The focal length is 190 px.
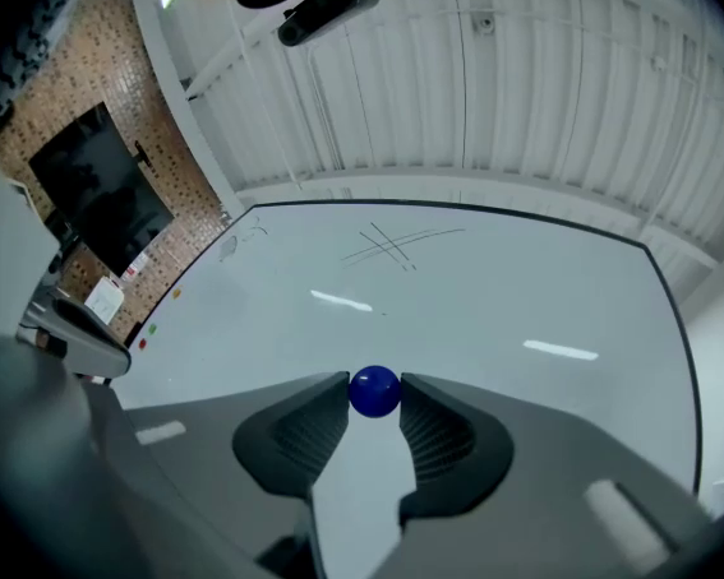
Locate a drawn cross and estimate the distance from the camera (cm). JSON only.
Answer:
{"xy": [388, 246], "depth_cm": 33.5}

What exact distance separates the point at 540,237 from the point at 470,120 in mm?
1386

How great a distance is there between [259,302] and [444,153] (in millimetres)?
1644

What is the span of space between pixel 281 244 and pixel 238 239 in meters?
0.204

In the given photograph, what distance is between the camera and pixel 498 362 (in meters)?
0.177

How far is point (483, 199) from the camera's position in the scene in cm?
136.9

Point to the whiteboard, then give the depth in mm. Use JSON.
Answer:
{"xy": [478, 307], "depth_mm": 223}

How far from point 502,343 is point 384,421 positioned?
0.510ft

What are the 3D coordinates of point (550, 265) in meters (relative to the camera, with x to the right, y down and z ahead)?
(0.297, -0.032, 0.223)

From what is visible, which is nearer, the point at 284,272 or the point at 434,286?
the point at 434,286

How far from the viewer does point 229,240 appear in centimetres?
52.8

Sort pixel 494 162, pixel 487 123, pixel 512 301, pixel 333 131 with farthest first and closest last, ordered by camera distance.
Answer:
1. pixel 333 131
2. pixel 494 162
3. pixel 487 123
4. pixel 512 301

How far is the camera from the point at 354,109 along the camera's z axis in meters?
1.170

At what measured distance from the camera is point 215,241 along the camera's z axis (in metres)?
0.559

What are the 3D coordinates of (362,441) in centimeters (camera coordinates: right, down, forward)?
(-0.2, 15.2, 16.6)

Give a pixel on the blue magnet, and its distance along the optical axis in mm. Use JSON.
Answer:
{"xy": [376, 392], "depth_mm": 101}

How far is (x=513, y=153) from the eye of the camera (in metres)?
0.998

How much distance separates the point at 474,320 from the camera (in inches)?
8.46

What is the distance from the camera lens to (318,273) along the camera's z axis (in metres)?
0.334

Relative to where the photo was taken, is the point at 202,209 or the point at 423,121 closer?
the point at 423,121
